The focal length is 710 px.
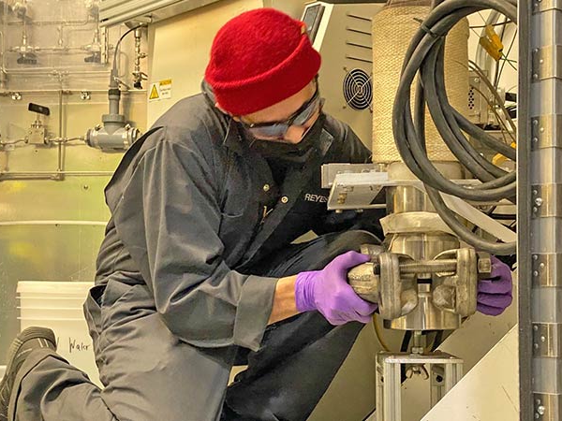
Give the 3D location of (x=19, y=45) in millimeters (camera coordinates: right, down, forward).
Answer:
(-1150, -726, 3095)

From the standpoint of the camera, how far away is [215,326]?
1246mm

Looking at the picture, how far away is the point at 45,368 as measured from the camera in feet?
5.00

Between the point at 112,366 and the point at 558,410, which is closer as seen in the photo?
the point at 558,410

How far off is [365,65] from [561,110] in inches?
46.0

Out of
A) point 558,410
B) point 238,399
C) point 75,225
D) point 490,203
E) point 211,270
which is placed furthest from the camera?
point 75,225

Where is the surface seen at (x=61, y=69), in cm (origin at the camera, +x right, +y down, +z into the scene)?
(-96, -61, 307)

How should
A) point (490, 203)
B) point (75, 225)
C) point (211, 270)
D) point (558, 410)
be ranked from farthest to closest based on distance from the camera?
1. point (75, 225)
2. point (211, 270)
3. point (490, 203)
4. point (558, 410)

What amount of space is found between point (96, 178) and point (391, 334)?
1.72 m

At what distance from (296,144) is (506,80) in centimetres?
90

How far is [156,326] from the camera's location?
4.46 ft

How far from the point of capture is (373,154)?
3.96 ft

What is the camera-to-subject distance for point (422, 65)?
0.95m

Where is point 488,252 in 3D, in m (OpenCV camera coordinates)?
(0.28, 0.06, 0.96)

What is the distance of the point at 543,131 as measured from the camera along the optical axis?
2.28 ft

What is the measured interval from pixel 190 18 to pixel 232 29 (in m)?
0.81

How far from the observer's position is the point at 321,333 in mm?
1515

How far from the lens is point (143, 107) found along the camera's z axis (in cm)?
294

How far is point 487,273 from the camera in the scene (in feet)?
3.47

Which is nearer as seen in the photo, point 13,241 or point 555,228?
point 555,228

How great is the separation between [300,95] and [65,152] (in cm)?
200

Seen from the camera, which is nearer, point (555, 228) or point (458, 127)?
point (555, 228)

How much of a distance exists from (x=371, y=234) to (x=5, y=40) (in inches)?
90.9
